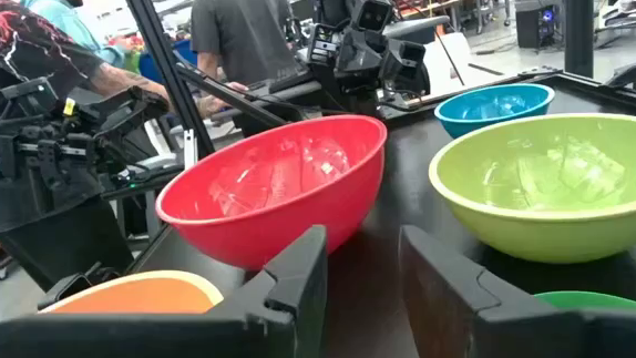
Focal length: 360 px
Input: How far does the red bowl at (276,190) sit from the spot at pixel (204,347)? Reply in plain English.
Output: Best guess: 414 mm.
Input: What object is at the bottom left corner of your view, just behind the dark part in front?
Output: an orange bowl
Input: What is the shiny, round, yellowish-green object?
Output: a bowl
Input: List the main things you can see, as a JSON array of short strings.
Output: ["red bowl", "lime green bowl", "blue bowl", "orange bowl", "green bowl", "black table", "black gripper fingers", "black robotic equipment", "people in the background"]
